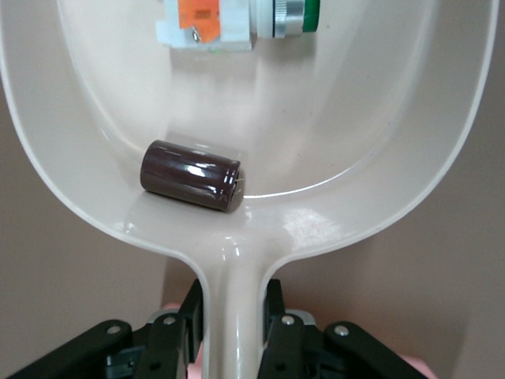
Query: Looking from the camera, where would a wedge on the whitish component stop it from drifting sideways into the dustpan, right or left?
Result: Right.
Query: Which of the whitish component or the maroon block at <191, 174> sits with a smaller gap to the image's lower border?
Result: The maroon block.
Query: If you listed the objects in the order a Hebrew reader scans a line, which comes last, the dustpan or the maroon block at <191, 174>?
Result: The maroon block.
